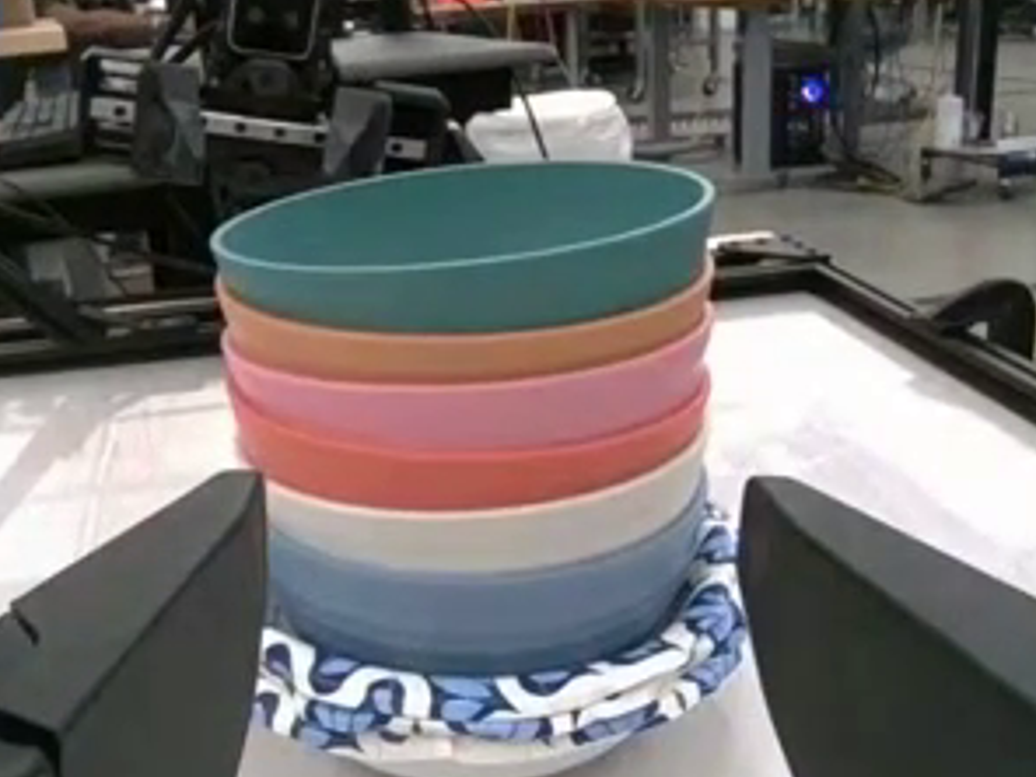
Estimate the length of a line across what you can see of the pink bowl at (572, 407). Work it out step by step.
Physical span ≈ 12.5 cm
Opposite edges: (245, 398), (703, 375)
Span in the image = √((703 − 245)² + (398 − 375)²) = 459 px
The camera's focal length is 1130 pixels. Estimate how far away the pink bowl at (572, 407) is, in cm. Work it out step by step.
Depth = focal length × physical span / span in the image = 1130 × 12.5 / 459 = 30.8 cm
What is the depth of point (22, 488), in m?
0.60
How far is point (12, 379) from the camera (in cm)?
76.7
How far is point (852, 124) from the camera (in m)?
4.47
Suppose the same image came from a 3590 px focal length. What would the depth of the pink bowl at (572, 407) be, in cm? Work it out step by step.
Depth = focal length × physical span / span in the image = 3590 × 12.5 / 459 = 97.8 cm
